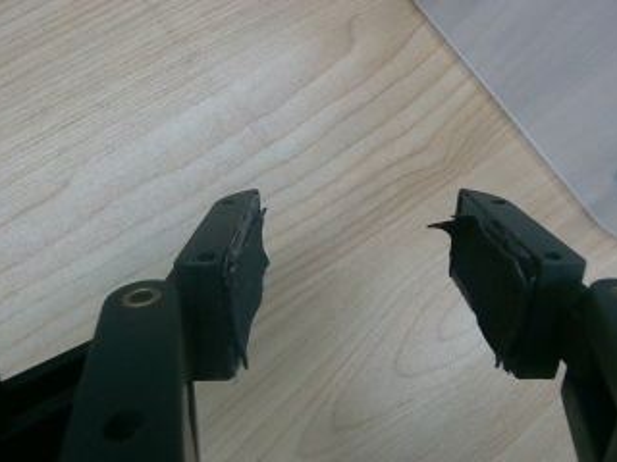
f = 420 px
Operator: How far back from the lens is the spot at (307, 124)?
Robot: 171 millimetres.
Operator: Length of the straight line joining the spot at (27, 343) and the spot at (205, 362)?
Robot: 102 millimetres.
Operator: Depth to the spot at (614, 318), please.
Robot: 63 millimetres.
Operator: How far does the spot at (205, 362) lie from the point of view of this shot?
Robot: 81 millimetres.
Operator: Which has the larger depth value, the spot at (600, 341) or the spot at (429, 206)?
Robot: The spot at (429, 206).
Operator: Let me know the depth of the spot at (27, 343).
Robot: 147 millimetres.
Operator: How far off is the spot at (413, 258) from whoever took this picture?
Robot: 163 millimetres.
